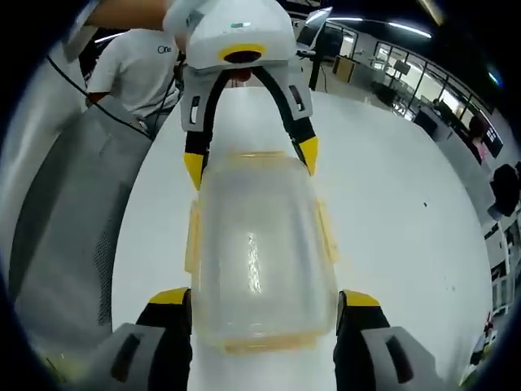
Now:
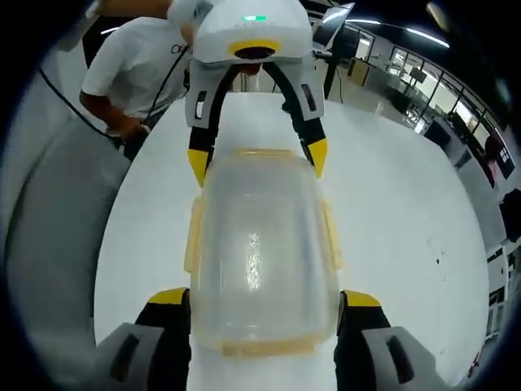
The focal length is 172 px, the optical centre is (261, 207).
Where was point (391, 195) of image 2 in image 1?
[374, 154]
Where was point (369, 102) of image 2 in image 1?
[356, 95]
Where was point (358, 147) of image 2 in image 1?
[343, 123]
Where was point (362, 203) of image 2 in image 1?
[350, 157]
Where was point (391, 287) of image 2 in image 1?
[387, 216]
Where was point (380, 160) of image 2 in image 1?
[362, 132]
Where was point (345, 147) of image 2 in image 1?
[332, 123]
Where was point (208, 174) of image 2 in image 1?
moved
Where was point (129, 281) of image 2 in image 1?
[160, 223]
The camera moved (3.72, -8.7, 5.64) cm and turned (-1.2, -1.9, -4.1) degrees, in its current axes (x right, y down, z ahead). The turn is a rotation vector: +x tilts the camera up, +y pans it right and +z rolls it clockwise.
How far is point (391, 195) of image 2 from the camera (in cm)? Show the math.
Match in image 1: (374, 154)
Lens distortion: too large to triangulate
Depth ≈ 25.3 cm
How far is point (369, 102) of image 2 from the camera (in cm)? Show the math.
Match in image 1: (356, 95)
Lens distortion: too large to triangulate
Depth ≈ 246.6 cm
